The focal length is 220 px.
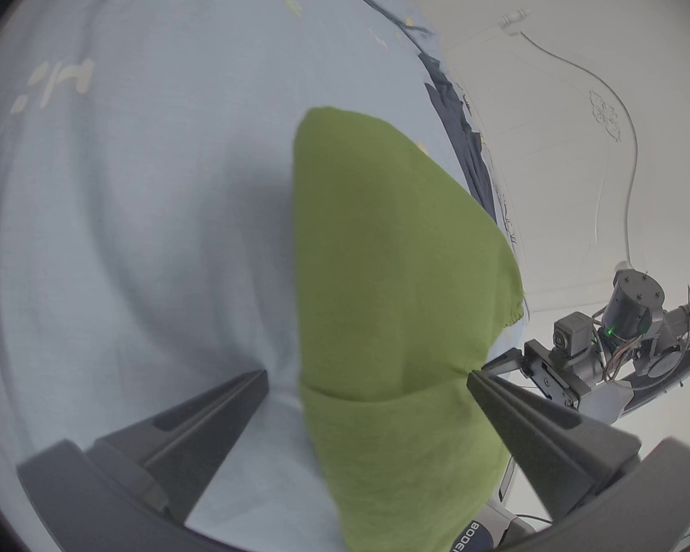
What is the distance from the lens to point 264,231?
0.301 feet

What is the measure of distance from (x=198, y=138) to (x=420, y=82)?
45.7cm

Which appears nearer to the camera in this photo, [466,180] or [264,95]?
[264,95]

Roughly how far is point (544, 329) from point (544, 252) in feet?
0.982

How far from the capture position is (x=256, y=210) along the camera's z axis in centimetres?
9.0

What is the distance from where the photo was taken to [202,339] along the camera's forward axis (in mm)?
69

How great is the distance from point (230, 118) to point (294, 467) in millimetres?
165

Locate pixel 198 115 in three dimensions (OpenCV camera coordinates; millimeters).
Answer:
(-68, -71, 74)

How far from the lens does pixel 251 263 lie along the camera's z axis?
3.39 inches

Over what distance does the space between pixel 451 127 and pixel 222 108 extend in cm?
45.8

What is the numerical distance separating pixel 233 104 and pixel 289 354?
12.4 cm

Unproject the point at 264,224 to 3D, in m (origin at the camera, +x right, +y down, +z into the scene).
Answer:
(-0.036, -0.022, 0.092)

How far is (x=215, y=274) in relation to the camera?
7.6 cm

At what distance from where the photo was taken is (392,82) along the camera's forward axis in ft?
0.743

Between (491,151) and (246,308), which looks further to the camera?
(491,151)

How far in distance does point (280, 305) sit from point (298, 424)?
54mm

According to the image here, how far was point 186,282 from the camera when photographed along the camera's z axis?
0.224 ft

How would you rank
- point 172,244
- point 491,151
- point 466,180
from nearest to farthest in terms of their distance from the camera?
point 172,244 → point 466,180 → point 491,151

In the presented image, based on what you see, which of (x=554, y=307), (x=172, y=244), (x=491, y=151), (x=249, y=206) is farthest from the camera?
(x=491, y=151)

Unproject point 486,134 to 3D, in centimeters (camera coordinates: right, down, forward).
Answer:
(60.1, -61.9, 71.4)

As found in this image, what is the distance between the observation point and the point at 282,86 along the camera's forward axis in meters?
0.107

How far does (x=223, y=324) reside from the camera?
0.075 m

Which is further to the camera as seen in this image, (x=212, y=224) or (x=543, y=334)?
(x=543, y=334)
